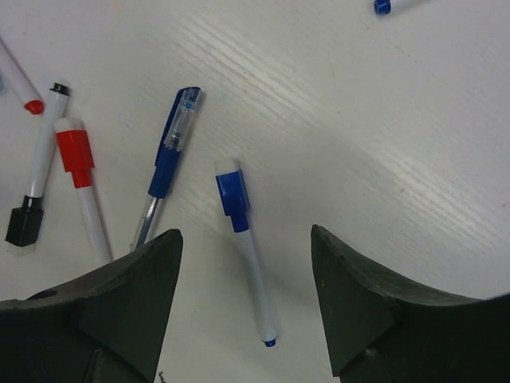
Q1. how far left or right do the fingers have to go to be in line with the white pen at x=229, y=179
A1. 9 mm left

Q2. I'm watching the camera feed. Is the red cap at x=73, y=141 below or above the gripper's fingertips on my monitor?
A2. above

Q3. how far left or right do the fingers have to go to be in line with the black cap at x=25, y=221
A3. 138 mm left

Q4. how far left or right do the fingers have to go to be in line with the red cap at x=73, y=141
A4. 101 mm left

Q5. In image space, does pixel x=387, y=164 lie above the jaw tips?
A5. yes

